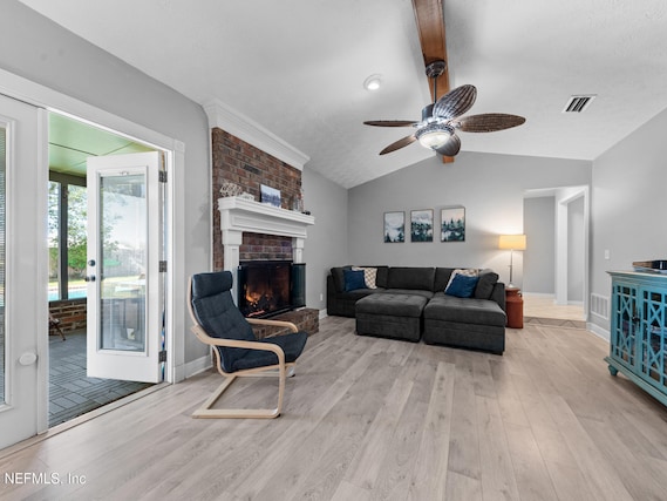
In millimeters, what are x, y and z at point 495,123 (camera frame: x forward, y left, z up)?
(2432, -1387, 1085)

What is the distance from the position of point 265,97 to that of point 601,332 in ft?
17.0

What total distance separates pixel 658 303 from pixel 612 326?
2.52 feet

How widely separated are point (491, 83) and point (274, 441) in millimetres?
3660

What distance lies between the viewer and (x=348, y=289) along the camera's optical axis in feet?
16.8

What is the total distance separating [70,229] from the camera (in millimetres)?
4111

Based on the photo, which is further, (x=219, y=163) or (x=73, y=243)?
(x=73, y=243)

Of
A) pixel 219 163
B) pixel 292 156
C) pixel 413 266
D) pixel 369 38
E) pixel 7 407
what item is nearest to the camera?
pixel 7 407

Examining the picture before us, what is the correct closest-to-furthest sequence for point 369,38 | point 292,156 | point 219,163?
point 369,38, point 219,163, point 292,156

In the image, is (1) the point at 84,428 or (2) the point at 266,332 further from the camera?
(2) the point at 266,332

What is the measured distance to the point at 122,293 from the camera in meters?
2.64

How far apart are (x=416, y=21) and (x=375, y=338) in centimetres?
336

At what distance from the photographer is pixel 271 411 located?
6.55 ft

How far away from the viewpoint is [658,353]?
2.03m

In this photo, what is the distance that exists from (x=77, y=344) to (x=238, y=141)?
3202 millimetres

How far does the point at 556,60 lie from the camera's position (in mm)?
2389

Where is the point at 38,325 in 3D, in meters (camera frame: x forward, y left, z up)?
(1.75, 1.83, -0.47)

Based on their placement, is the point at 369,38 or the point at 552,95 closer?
the point at 369,38

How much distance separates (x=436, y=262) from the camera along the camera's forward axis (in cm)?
551

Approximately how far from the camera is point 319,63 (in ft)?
8.21

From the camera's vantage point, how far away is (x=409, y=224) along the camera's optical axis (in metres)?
5.73

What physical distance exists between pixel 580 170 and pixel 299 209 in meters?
4.38

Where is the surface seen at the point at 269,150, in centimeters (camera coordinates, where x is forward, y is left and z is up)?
(363, 83, 128)
